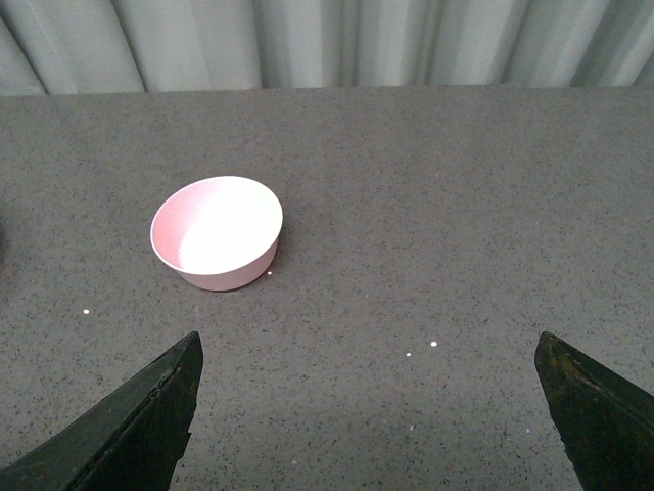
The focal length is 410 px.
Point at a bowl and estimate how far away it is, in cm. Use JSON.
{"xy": [217, 232], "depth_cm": 42.6}
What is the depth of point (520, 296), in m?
0.377
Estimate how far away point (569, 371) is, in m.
0.086
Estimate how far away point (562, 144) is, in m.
0.528
